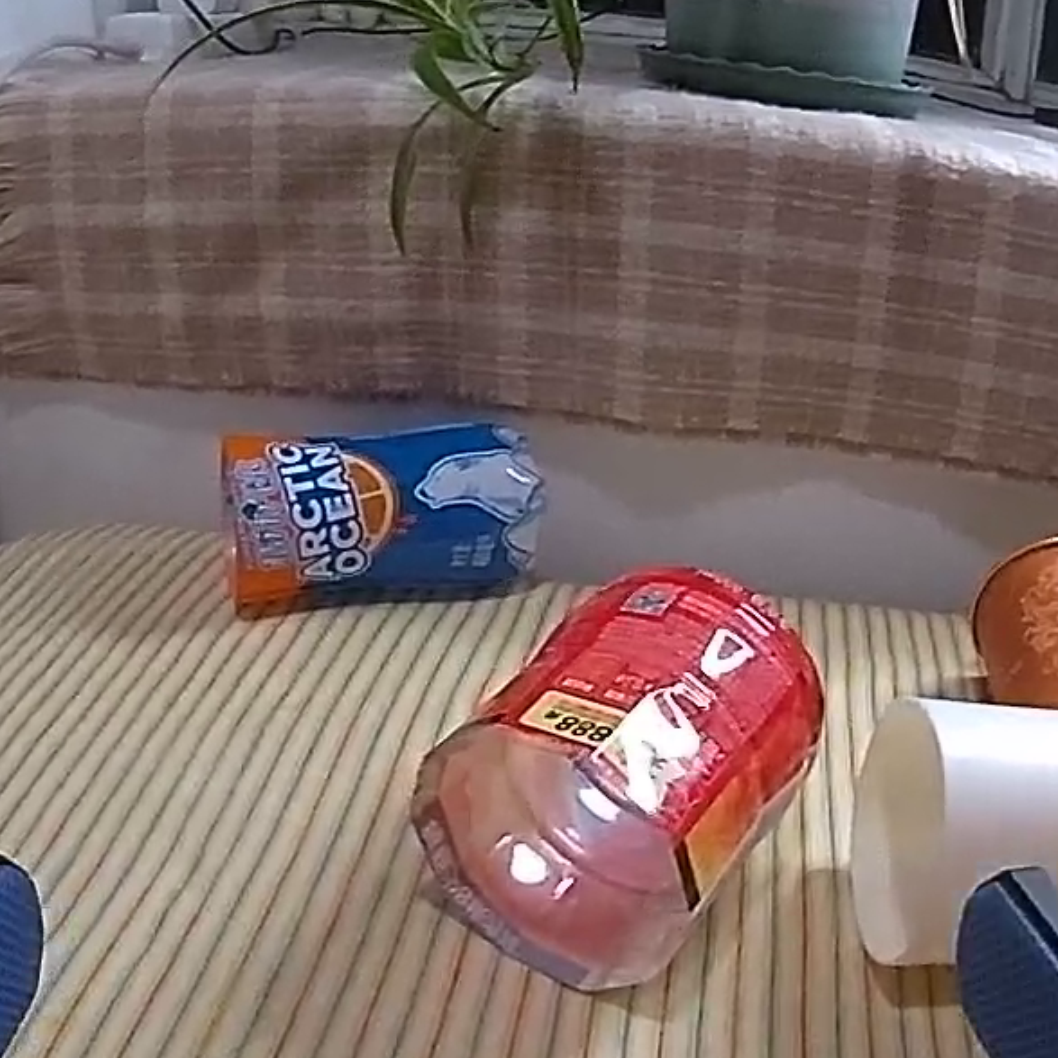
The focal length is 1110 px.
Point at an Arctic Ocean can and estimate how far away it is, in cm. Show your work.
Pixel: (375, 516)
Opposite edges: (229, 528), (546, 501)
Size in the image = sqrt((546 - 229)**2 + (528 - 501)**2) = 318 px
True size ~ 12.2 cm
Distance = focal length * true size / size in the image = 1110 * 12.2 / 318 = 42.6 cm
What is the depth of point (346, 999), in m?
0.267
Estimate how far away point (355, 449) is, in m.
0.418
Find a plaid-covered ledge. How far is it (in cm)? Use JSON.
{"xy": [664, 282], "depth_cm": 42.0}
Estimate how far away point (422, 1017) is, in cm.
26.3
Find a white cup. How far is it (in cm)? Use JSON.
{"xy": [1024, 833], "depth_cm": 24.4}
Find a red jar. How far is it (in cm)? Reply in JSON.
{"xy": [629, 784], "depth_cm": 24.1}
